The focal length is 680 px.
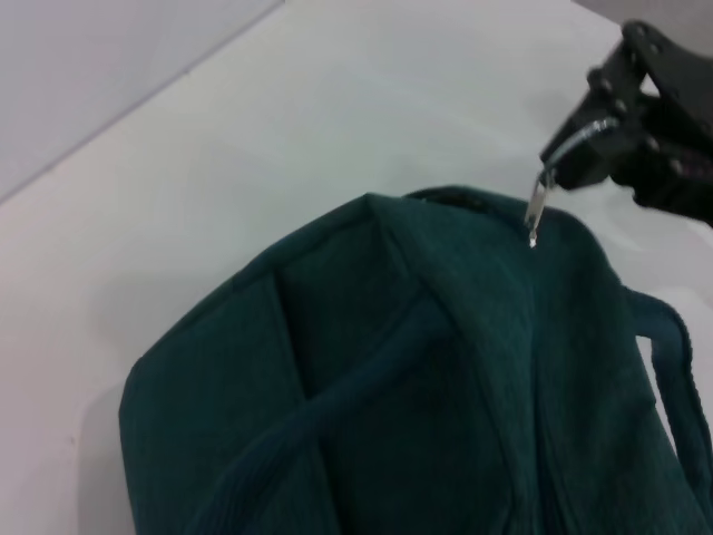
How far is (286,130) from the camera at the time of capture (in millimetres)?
479

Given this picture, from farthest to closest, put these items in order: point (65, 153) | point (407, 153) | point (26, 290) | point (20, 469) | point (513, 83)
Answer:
point (513, 83)
point (407, 153)
point (65, 153)
point (26, 290)
point (20, 469)

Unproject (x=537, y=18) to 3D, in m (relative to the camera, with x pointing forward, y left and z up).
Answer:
(0.657, -0.180, 0.242)

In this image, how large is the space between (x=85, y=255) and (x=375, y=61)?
11.49 inches

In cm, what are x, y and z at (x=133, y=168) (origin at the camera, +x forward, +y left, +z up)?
(42.3, 13.4, 6.3)

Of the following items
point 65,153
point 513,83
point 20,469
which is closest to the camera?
point 20,469

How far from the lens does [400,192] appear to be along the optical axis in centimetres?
47.4

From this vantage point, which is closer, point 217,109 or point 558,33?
point 217,109

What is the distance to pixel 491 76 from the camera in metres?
0.583

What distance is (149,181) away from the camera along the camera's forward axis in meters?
0.421

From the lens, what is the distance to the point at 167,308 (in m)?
0.373

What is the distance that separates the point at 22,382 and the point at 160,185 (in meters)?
0.147

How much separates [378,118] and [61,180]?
0.751 ft

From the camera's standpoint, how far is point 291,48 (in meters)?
0.535

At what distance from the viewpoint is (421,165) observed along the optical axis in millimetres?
495

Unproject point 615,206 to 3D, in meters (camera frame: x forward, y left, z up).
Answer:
(0.522, -0.203, 0.049)

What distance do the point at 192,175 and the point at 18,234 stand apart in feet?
0.353

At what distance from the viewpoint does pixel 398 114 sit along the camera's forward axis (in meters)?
0.522

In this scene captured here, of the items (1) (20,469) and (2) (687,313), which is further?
(2) (687,313)

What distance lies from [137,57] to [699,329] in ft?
1.353

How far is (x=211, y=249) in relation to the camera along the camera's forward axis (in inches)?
15.88

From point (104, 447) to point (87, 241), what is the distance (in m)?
0.122

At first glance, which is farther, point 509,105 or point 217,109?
point 509,105
